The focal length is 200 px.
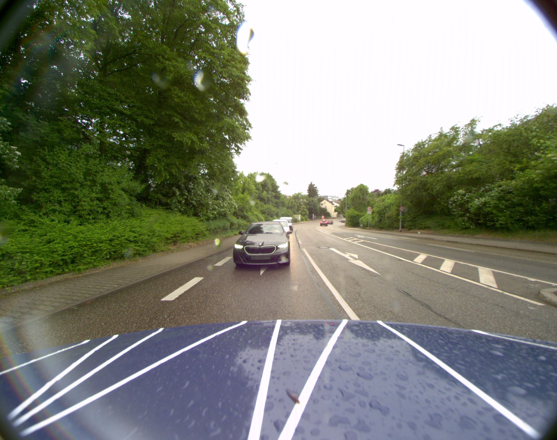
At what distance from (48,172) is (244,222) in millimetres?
14131

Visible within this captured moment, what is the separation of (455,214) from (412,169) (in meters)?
5.51

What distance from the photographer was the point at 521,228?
497 inches

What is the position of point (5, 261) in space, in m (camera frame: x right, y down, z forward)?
(-5.70, 0.82, 4.07)

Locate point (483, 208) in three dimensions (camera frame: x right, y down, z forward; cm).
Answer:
(1396, -96, 1340)

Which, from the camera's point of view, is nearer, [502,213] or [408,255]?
[408,255]

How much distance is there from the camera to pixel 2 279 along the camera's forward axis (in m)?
4.03

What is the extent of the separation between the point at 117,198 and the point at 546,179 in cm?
1929

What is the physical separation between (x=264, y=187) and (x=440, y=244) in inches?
1660

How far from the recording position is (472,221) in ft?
49.6

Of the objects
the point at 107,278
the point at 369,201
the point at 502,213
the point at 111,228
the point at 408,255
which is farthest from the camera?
the point at 369,201

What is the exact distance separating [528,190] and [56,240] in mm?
20602

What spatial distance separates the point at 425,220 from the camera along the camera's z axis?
20.3m

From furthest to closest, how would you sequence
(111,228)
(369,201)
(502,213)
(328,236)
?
(369,201) > (328,236) > (502,213) > (111,228)

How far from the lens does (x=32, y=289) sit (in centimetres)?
444

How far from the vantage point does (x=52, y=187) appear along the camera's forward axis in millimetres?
5685

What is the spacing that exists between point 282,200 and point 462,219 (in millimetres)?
56693

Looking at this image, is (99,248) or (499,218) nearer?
(99,248)

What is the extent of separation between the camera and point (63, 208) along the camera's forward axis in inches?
227

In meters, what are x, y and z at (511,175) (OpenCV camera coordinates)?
(14.47, -2.89, 12.23)

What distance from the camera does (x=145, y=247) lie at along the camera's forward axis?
7338 millimetres

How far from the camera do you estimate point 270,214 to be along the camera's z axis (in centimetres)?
3668

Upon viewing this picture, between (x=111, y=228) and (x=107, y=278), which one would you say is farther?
(x=111, y=228)
